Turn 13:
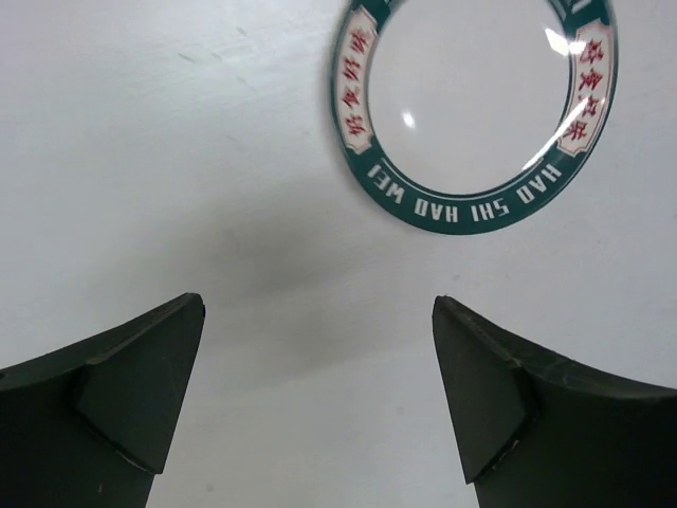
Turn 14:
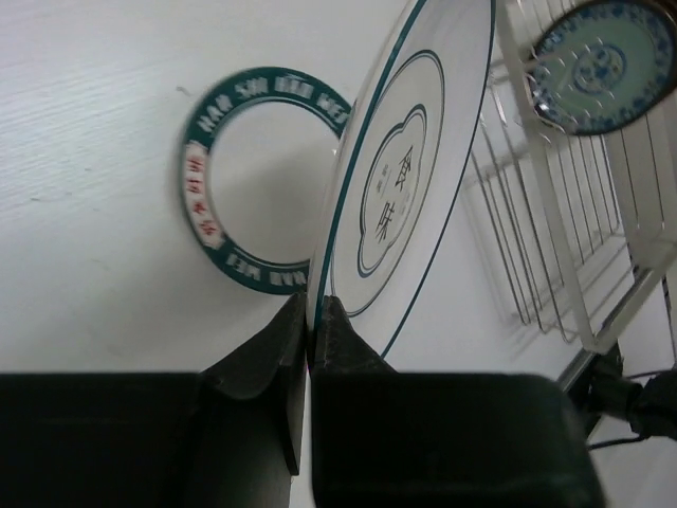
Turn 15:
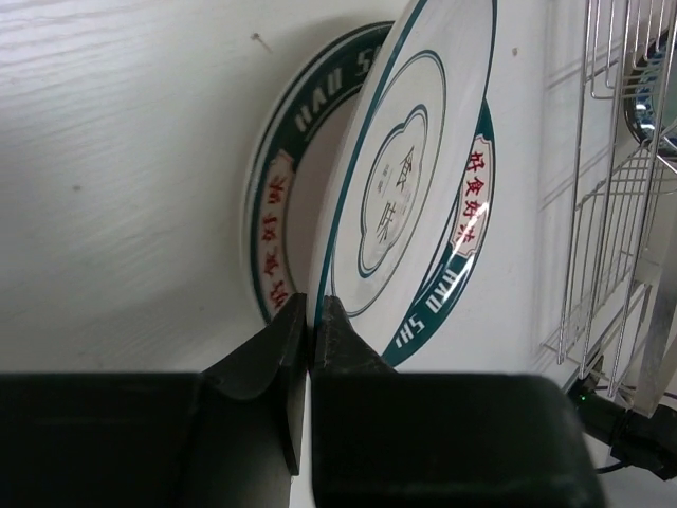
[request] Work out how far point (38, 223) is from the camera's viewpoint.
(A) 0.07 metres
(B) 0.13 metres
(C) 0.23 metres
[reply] B
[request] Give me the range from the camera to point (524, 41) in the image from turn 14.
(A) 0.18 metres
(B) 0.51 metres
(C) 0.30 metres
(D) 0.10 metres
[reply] B
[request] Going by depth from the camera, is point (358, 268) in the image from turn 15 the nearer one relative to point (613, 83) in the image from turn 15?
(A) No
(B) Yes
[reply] B
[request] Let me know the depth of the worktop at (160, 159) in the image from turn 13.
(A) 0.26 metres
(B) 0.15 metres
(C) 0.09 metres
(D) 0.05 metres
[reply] A
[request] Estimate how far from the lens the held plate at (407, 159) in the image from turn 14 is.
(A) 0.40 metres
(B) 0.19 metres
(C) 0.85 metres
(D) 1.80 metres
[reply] B
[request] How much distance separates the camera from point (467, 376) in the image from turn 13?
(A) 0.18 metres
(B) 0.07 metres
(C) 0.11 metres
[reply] C
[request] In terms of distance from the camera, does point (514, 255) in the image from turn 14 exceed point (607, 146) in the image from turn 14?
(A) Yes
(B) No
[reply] B
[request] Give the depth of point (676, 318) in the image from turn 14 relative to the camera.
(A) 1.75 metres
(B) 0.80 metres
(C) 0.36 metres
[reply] B
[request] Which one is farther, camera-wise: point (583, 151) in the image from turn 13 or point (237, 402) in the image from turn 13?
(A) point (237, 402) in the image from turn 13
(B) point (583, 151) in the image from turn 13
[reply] A
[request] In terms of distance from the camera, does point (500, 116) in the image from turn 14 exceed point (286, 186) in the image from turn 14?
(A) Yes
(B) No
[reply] A
